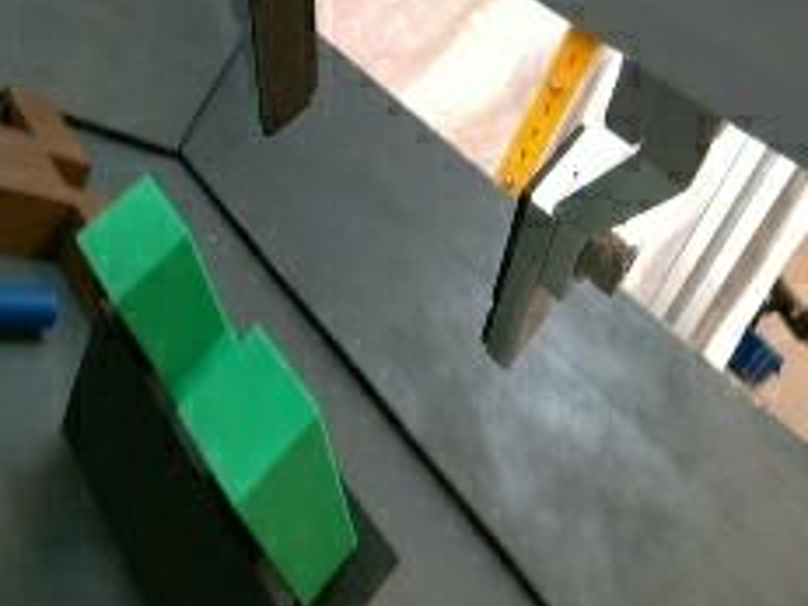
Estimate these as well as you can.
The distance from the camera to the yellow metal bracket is 21.3in.
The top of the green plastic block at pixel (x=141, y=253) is 3.6in above the work surface.
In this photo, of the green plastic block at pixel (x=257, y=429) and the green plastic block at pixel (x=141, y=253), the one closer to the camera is the green plastic block at pixel (x=257, y=429).
